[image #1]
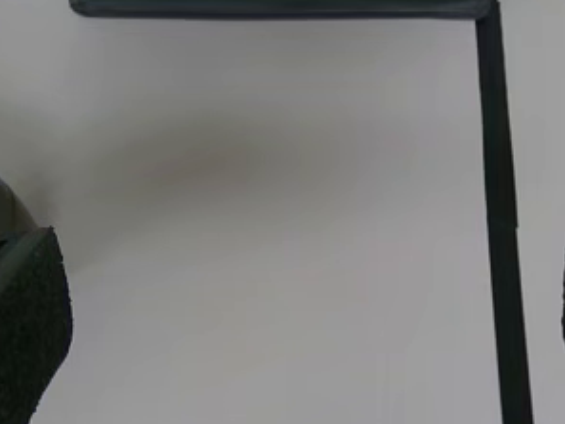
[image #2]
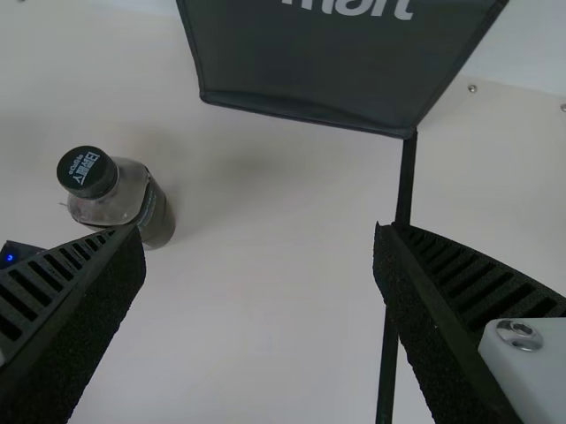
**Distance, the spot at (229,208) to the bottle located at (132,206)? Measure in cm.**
15

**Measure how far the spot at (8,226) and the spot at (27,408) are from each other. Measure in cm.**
45

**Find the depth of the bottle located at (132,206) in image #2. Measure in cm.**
30

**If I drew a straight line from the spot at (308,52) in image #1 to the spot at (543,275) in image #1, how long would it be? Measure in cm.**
22

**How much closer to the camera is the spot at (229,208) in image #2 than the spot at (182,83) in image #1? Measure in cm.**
9

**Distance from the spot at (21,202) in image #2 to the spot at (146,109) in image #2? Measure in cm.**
19

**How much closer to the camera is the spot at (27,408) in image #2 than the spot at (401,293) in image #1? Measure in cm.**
39

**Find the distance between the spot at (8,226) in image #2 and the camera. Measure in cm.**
41

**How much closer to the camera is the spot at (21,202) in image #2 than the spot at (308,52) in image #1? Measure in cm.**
10

